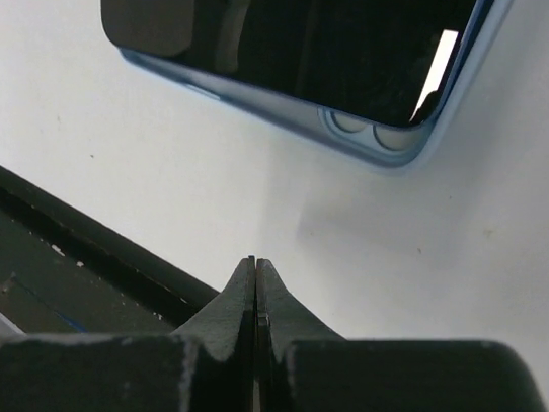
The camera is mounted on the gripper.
What's the spatial distance between point 197,86 and point 308,109, in centimetres? -> 5.7 cm.
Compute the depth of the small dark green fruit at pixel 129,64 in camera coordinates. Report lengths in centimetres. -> I can't find the small dark green fruit in this picture.
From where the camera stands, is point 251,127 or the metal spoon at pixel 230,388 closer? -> This image doesn't seem to have a metal spoon in it.
Locate the black rail and estimate the distance from the camera (centimetres). -> 33,261, 30.5 cm
